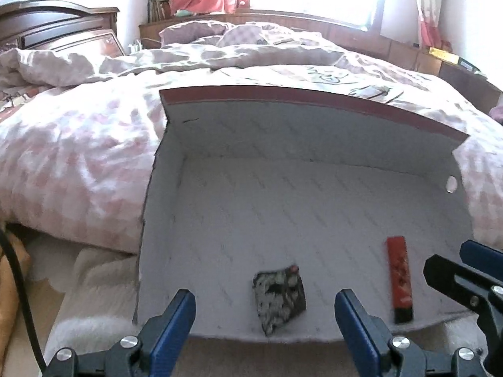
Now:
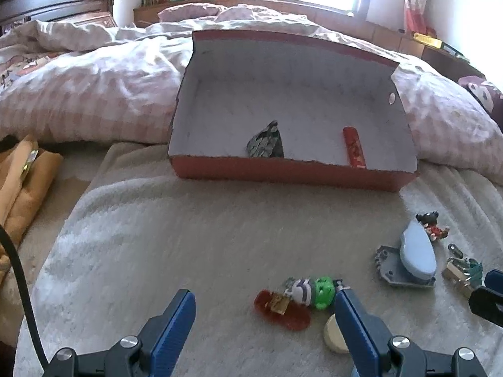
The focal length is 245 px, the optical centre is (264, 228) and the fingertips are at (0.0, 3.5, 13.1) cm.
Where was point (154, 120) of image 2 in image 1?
[125, 225]
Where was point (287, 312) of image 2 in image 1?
out of view
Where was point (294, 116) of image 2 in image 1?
[322, 220]
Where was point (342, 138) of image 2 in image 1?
[385, 254]
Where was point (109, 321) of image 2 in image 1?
out of view
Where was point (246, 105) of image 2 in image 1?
[252, 203]
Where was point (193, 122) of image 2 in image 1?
[177, 235]
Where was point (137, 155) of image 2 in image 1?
[111, 270]
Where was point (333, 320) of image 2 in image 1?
out of view
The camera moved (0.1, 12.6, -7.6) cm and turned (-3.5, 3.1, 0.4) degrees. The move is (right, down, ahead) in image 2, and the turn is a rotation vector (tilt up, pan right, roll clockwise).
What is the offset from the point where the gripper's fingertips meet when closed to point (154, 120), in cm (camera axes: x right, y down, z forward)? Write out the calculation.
In image 1: (125, 225)
Lens distortion: too large to triangulate
Depth: about 27.1 cm
Right of the camera: about -14.1 cm
Down from the camera: about -13.9 cm
From the fingertips = (right, down, depth) - fingertips = (-14.1, -13.9, 27.1) - (0.0, 3.5, 13.1) = (-14.1, -17.4, 14.0) cm
Between the fingers? no
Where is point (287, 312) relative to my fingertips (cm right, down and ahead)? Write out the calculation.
In image 1: out of view, so can't triangulate
Depth: about 16.1 cm
Right of the camera: about 1.6 cm
Down from the camera: about 5.8 cm
From the fingertips = (right, down, depth) - fingertips = (1.6, 5.8, 16.1) - (0.0, 3.5, 13.1) = (1.6, 2.3, 3.0) cm
Between the fingers? no
